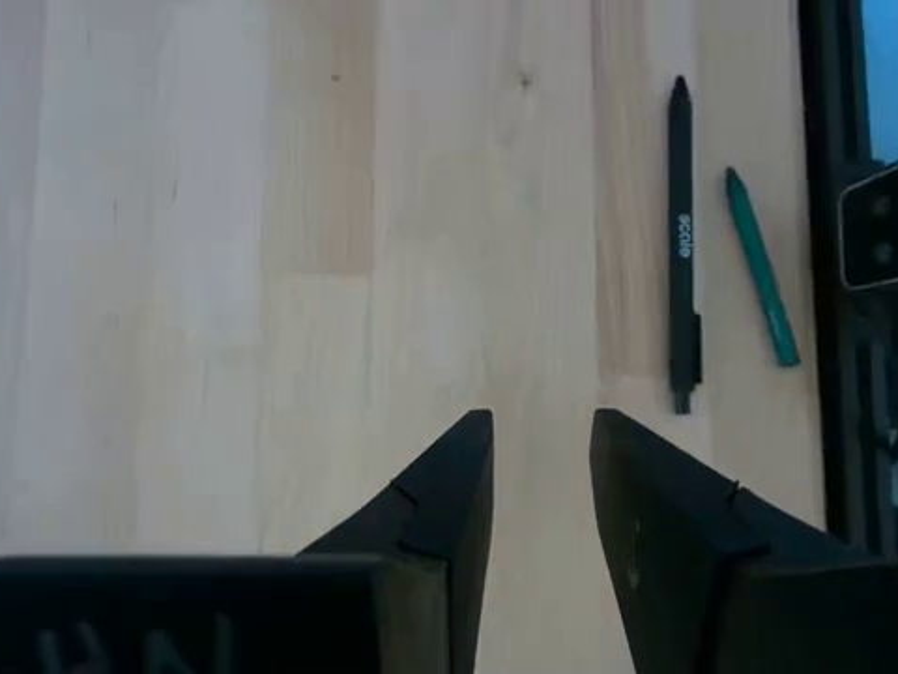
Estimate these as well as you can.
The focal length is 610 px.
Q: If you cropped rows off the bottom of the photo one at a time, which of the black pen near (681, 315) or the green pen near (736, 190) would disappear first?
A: the black pen
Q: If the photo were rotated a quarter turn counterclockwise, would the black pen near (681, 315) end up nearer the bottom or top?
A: top
